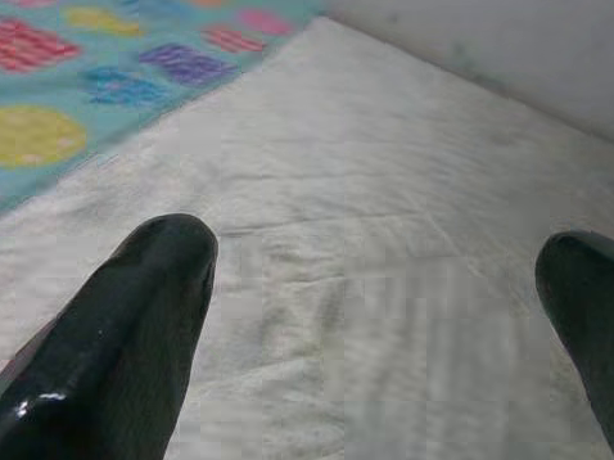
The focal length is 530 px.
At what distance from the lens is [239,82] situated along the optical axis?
0.96 m

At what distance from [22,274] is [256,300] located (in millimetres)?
235

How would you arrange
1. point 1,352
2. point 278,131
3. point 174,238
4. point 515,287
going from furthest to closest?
point 278,131 → point 515,287 → point 1,352 → point 174,238

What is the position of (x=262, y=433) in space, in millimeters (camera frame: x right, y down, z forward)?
(-39, 184, 477)

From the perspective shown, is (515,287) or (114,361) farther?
(515,287)

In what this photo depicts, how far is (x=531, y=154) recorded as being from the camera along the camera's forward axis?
3.701 feet

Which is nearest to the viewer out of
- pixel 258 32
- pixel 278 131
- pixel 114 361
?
pixel 114 361

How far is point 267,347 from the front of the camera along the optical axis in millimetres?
547

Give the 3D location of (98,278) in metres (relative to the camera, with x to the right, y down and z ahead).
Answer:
(-0.029, 0.007, 0.075)

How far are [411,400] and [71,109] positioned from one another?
23.73 inches

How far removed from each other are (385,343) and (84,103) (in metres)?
0.55

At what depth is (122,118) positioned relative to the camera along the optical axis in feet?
2.54

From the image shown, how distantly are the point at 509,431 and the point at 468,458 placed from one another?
2.76 inches

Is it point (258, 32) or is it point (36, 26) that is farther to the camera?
point (258, 32)

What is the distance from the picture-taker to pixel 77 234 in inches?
23.45

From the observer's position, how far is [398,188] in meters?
0.85

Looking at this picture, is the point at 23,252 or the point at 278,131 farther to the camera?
the point at 278,131

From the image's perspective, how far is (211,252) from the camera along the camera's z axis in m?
0.10

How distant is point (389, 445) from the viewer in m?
0.50

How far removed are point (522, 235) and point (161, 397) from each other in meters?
0.87

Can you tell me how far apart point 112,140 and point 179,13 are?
49.5cm

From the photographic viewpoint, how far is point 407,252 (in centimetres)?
73.0

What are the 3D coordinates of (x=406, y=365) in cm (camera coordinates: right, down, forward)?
(11.2, 15.1, 57.7)
